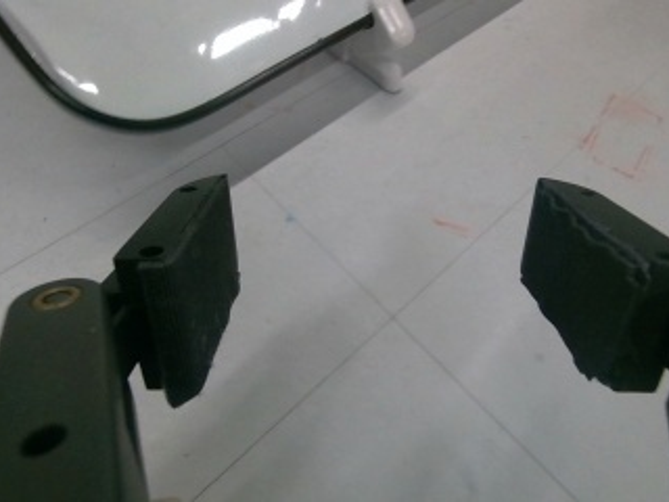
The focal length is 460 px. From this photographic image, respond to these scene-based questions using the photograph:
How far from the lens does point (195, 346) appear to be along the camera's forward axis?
0.082 meters

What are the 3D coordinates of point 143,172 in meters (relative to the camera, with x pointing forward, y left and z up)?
(0.169, 0.070, 0.029)

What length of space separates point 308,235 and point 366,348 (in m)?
0.044

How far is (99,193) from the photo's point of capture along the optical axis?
164mm

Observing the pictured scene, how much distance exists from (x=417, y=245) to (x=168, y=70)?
0.317ft

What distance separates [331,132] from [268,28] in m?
0.045

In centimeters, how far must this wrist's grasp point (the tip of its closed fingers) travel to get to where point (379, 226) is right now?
5.4

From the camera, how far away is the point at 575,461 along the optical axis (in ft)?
0.411

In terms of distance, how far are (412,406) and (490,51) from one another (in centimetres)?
16.9

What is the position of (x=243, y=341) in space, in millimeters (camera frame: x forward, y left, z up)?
(138, 27, -27)

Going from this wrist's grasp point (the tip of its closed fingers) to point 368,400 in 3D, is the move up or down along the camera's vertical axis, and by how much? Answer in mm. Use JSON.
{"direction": "down", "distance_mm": 48}

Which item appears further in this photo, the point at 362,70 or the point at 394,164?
the point at 362,70

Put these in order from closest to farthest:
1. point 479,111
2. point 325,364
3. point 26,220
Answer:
point 325,364, point 26,220, point 479,111

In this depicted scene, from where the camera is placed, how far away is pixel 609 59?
21.4 centimetres

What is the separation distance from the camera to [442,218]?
16.4cm

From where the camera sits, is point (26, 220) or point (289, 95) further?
point (289, 95)

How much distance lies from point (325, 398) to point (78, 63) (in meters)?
0.116

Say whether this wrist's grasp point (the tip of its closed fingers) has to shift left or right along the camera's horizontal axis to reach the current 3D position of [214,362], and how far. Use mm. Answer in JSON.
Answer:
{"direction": "left", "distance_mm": 44}

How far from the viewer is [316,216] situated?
16.1 centimetres

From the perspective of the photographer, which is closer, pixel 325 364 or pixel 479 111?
pixel 325 364

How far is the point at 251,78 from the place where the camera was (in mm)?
149

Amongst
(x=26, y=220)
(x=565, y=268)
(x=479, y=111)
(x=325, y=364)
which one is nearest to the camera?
(x=565, y=268)

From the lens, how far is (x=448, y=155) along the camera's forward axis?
17.9 cm

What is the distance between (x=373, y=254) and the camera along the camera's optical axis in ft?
0.510

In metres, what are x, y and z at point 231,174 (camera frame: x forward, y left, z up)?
(0.169, 0.038, 0.028)

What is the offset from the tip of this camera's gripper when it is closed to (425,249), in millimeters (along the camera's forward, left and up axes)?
(50, -22, -4)

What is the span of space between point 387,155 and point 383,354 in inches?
3.11
